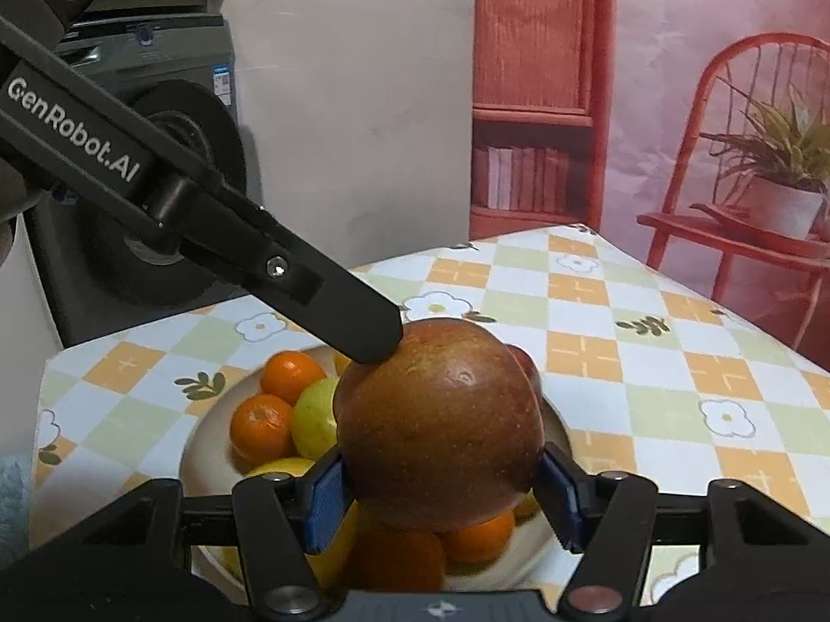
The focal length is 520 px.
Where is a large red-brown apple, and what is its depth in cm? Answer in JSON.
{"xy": [439, 428], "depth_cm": 11.2}
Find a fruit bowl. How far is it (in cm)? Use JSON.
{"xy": [208, 465], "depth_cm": 23.4}
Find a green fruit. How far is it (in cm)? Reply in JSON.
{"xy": [312, 416], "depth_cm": 23.0}
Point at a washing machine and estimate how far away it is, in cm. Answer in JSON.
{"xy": [166, 63], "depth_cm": 85.0}
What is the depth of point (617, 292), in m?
0.449
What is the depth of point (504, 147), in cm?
75.4
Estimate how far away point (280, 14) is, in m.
1.010
